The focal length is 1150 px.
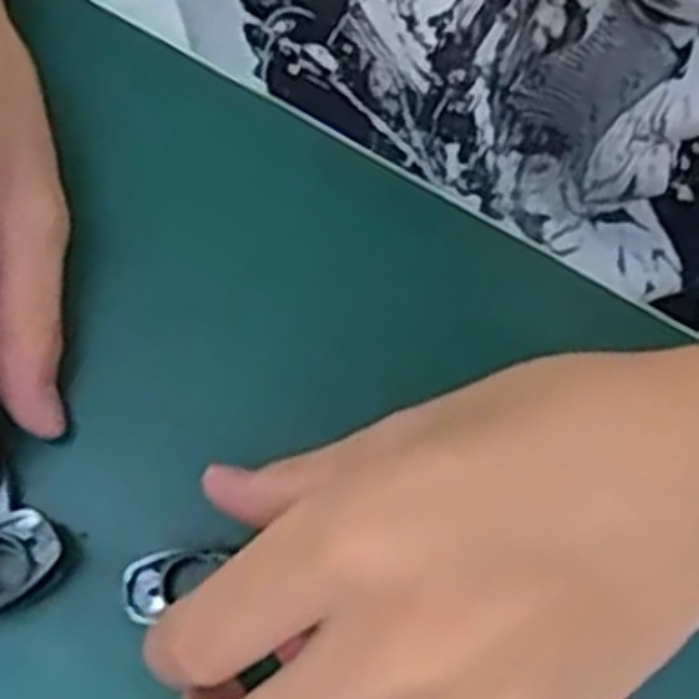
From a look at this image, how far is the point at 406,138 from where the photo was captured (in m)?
0.338

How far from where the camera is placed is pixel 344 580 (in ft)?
0.639

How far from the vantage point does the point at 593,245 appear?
380 mm

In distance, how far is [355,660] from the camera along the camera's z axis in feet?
0.638

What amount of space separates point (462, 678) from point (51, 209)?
0.491 feet

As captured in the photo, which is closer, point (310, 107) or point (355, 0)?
point (355, 0)

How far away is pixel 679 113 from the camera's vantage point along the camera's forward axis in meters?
0.281

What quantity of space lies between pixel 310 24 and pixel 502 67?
2.23 inches

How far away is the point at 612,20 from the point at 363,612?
0.601 feet

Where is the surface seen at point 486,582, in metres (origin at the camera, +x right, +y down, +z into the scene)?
(0.023, 0.040, 0.195)

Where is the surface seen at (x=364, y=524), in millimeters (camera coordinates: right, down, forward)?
(3, 30, 197)

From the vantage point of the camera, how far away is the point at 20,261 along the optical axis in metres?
0.271

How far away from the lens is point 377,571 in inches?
7.61

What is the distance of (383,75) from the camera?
32.6 centimetres

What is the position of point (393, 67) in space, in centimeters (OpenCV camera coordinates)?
(1.2, -7.7, 32.1)

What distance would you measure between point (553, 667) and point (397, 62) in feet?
0.589

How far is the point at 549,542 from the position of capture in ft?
0.647

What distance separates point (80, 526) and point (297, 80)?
15.1cm

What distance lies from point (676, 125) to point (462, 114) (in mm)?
63
